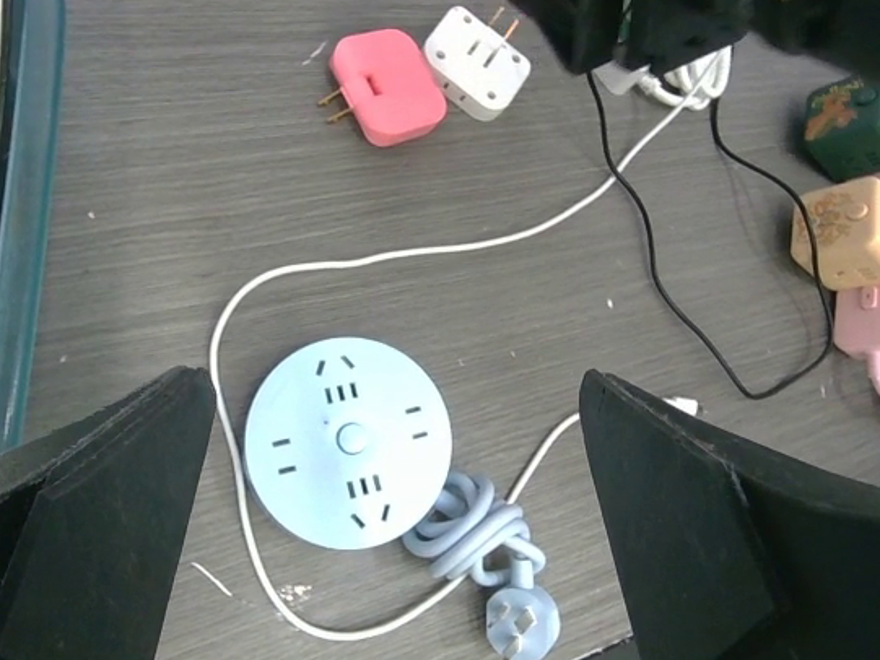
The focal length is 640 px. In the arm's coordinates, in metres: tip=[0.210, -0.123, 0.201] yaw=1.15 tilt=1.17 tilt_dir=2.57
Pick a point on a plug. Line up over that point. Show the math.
Plug: at (479, 70)
Going straight down, the gripper lands at: (286, 431)
Offset right in the picture ≈ 0.110 m
Offset up in the picture ≈ 0.224 m
Picture right, in the arm's axes = (cos(yaw), sin(yaw)) = (cos(1.15), sin(1.15)) = (0.408, 0.913)
Picture up, in the arm's axes = (-sin(yaw), cos(yaw)) = (-0.913, 0.408)
Move = offset right × picture right + offset up × picture up = 0.110 × (0.408, 0.913) + 0.224 × (-0.913, 0.408) = (-0.160, 0.192) m
New position = tip + move = (0.210, -0.123) + (-0.160, 0.192) = (0.050, 0.069) m
Length of the move = √((-0.160)² + 0.192²) = 0.250 m
Lined up before moving (within 0.02 m)? 0.250 ≥ 0.02, so no
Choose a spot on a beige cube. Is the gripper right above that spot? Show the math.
Beige cube: at (861, 221)
Going straight down, the gripper lands at: (286, 431)
Offset right in the picture ≈ 0.369 m
Offset up in the picture ≈ 0.142 m
Picture right, in the arm's axes = (cos(yaw), sin(yaw)) = (cos(1.15), sin(1.15)) = (0.408, 0.913)
Picture up, in the arm's axes = (-sin(yaw), cos(yaw)) = (-0.913, 0.408)
Move = offset right × picture right + offset up × picture up = 0.369 × (0.408, 0.913) + 0.142 × (-0.913, 0.408) = (0.021, 0.395) m
New position = tip + move = (0.210, -0.123) + (0.021, 0.395) = (0.231, 0.272) m
Length of the move = √(0.021² + 0.395²) = 0.396 m
Lined up (within 0.02 m)? 0.396 ≥ 0.02, so no
